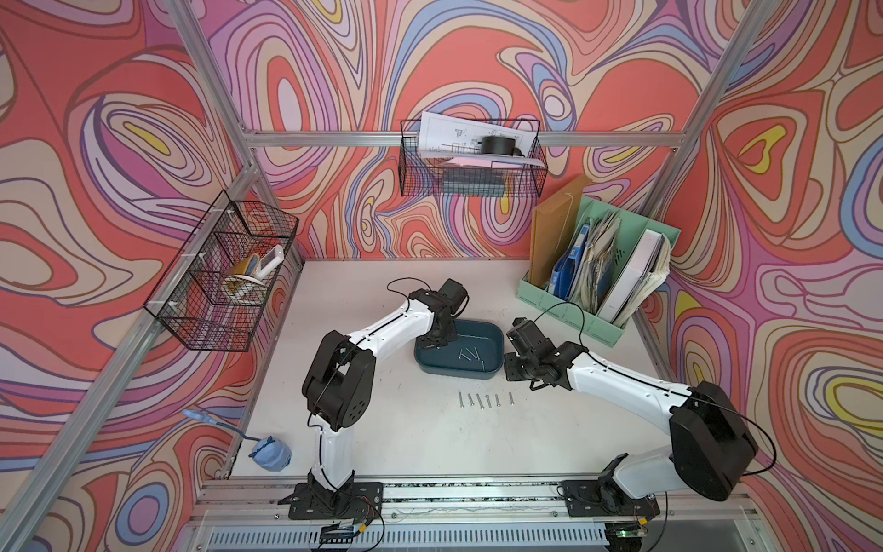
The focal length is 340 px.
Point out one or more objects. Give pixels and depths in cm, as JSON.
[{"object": "white binder", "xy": [645, 254], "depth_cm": 87.3}, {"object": "green file organizer box", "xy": [598, 267], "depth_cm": 91.2}, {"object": "blue folder", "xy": [563, 277], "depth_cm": 99.6}, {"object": "stack of papers in organizer", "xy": [602, 228], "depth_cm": 95.1}, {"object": "brown cardboard folder", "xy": [552, 221], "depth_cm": 89.0}]
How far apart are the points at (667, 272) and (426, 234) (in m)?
0.73
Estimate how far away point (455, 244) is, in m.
1.23
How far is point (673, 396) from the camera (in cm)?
47.4
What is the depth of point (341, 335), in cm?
53.2
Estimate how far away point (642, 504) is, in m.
0.74
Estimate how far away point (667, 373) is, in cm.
99.5
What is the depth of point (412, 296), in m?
0.67
